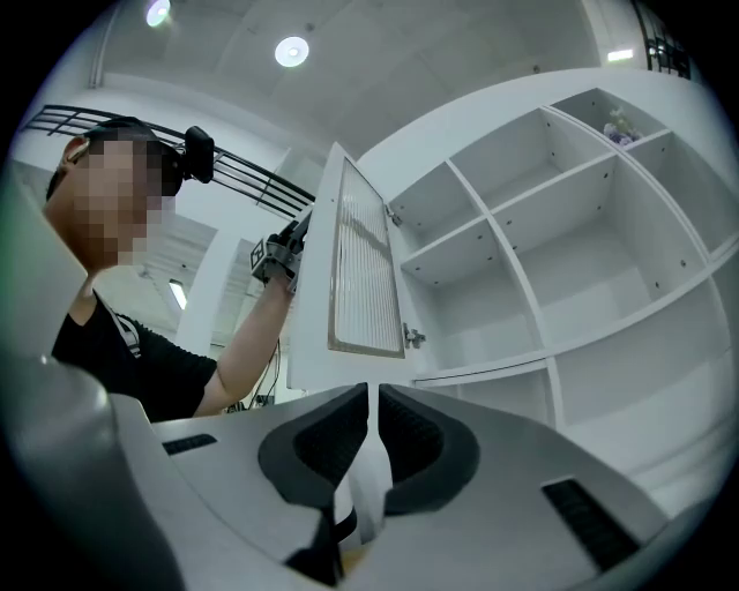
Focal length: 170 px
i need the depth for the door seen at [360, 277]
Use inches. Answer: 14.7 inches
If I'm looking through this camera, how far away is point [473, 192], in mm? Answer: 389 millimetres
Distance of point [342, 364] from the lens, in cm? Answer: 23.1 centimetres
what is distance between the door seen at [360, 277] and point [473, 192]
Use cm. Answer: 38.5 centimetres
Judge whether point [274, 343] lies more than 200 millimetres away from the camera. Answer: yes
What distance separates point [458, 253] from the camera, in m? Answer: 0.484 metres
